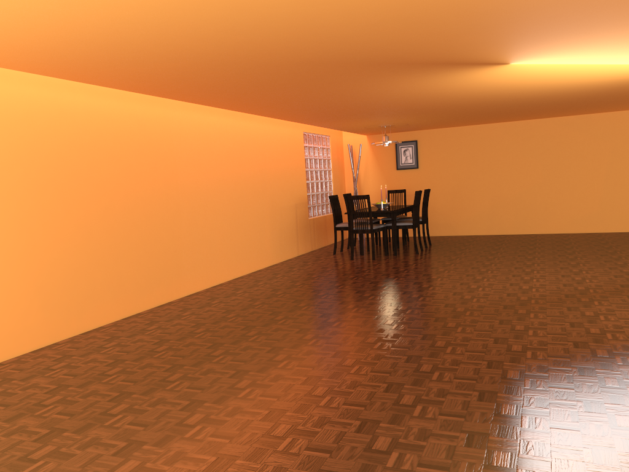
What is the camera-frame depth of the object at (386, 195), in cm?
769.8
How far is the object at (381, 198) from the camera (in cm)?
716.9
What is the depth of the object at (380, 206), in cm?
745.3
